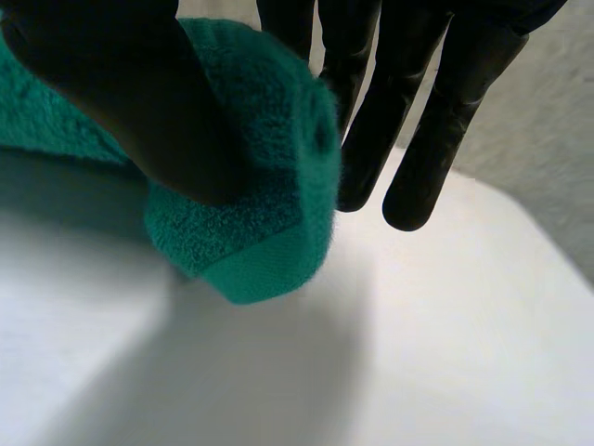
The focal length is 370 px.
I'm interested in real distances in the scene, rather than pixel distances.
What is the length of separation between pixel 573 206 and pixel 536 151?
0.13 metres

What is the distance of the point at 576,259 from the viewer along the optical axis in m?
0.69

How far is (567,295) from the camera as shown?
1.149ft

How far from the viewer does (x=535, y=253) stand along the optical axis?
1.383ft

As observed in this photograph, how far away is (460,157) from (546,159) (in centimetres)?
13.8

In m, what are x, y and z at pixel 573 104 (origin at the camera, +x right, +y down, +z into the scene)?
(0.447, -0.185, 0.580)

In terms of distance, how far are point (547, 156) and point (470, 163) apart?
0.401ft

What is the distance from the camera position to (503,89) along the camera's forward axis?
591mm

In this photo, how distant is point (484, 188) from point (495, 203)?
0.08m

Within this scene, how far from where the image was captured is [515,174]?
2.108 ft

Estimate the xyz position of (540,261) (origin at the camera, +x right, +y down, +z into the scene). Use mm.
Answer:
(275, 46, 403)

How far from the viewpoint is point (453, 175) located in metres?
0.63

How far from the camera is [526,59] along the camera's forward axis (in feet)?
1.86

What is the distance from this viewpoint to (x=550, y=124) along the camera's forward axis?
1.960 feet

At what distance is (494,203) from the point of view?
55.8 centimetres

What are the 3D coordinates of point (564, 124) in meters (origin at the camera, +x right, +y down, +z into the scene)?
(0.444, -0.157, 0.593)
